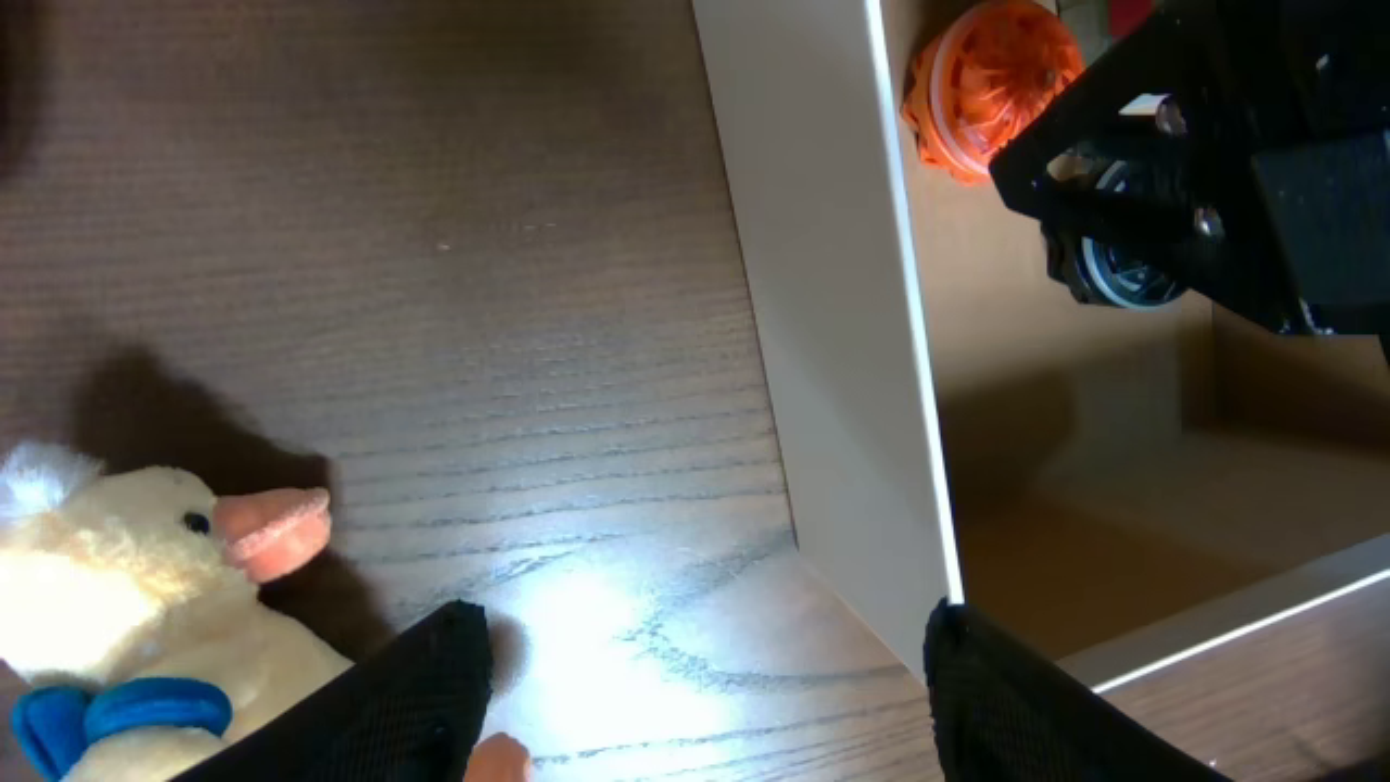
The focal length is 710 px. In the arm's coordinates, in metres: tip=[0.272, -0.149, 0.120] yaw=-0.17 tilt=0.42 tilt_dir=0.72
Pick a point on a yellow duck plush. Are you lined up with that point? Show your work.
Yellow duck plush: at (157, 654)
Spot straight below the gripper: (585, 444)
Gap right in the picture ≈ -0.098 m
Gap up in the picture ≈ -0.031 m
Picture right, in the arm's axes = (cos(yaw), sin(yaw)) = (cos(-0.17), sin(-0.17)) = (0.986, -0.169)
Picture up, in the arm's axes = (-sin(yaw), cos(yaw)) = (0.169, 0.986)
Move = gap right * picture right + gap up * picture up = -0.098 * (0.986, -0.169) + (-0.031) * (0.169, 0.986) = (-0.102, -0.014) m
Target = tip + move = (0.272, -0.149) + (-0.102, -0.014) = (0.170, -0.163) m
Length of the move = sqrt((-0.102)^2 + (-0.014)^2) = 0.103 m
Lined up (within 0.02 m)? 0.103 >= 0.02, so no
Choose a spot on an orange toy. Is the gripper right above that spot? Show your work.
Orange toy: at (995, 66)
Spot straight below the gripper: (585, 444)
Gap right in the picture ≈ 0.118 m
Gap up in the picture ≈ 0.115 m
Picture right, in the arm's axes = (cos(yaw), sin(yaw)) = (cos(-0.17), sin(-0.17)) = (0.986, -0.169)
Picture up, in the arm's axes = (-sin(yaw), cos(yaw)) = (0.169, 0.986)
Move = gap right * picture right + gap up * picture up = 0.118 * (0.986, -0.169) + 0.115 * (0.169, 0.986) = (0.136, 0.093) m
Target = tip + move = (0.272, -0.149) + (0.136, 0.093) = (0.408, -0.056) m
Length of the move = sqrt(0.136^2 + 0.093^2) = 0.165 m
Lined up (within 0.02 m)? 0.165 >= 0.02, so no
